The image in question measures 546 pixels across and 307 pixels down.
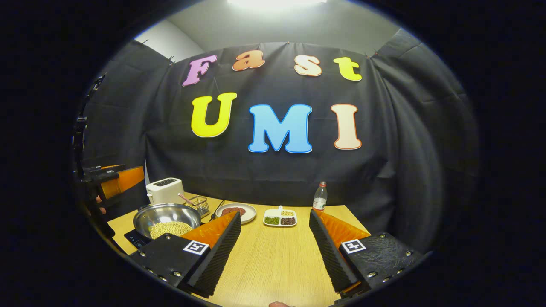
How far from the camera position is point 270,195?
2.494 ft

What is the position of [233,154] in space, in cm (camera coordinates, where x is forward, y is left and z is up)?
(77.1, 23.2, 1.4)

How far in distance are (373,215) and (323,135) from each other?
0.656m

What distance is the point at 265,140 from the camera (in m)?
0.765

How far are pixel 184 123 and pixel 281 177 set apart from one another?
0.755m

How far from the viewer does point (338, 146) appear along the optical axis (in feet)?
2.309

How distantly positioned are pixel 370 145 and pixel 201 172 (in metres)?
1.067

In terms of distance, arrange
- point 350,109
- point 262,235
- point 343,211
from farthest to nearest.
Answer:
1. point 350,109
2. point 343,211
3. point 262,235

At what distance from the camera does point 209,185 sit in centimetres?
78.6

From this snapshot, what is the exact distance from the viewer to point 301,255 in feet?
1.107

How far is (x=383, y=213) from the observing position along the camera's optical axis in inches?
22.92

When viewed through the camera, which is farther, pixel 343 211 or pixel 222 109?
pixel 222 109

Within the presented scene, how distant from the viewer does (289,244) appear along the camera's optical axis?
0.403m

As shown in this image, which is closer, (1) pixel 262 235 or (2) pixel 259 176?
(1) pixel 262 235

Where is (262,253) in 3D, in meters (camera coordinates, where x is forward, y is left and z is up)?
(0.350, 0.038, -0.371)

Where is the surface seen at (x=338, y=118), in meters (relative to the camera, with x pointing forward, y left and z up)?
(0.705, -0.373, 0.253)

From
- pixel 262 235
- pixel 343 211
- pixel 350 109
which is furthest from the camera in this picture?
pixel 350 109

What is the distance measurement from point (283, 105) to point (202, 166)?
64.3cm

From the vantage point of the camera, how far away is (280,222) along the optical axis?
1.787 ft

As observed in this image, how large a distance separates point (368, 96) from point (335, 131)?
1.378 ft

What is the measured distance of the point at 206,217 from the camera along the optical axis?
1.771 ft

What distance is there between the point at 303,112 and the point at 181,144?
0.812 m

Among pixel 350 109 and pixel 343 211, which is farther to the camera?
pixel 350 109
